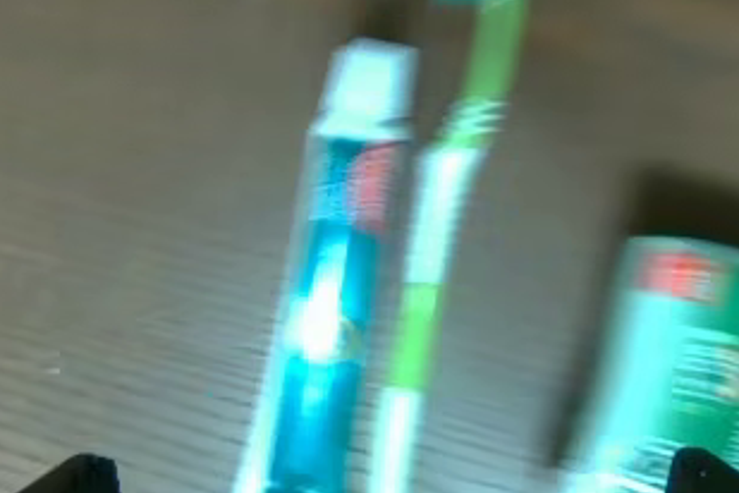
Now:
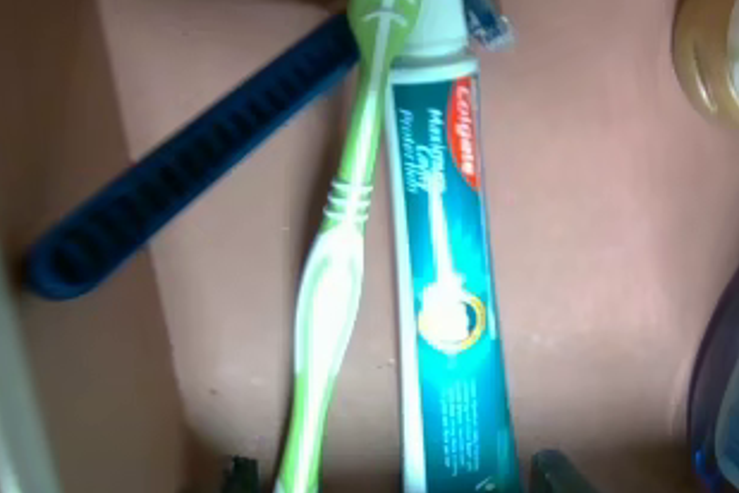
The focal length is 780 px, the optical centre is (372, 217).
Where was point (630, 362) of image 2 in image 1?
out of view
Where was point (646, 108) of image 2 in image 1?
out of view
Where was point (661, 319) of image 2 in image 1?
out of view
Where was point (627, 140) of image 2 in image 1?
out of view
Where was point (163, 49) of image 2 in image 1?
out of view
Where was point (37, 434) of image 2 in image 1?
out of view
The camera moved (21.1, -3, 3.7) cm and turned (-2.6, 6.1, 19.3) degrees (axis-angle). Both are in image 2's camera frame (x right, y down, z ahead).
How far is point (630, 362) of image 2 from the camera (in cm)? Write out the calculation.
Match in image 1: out of view, so can't triangulate
Estimated depth ≈ 20.3 cm
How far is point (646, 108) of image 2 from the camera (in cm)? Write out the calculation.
Match in image 1: out of view, so can't triangulate
Estimated depth ≈ 18.8 cm
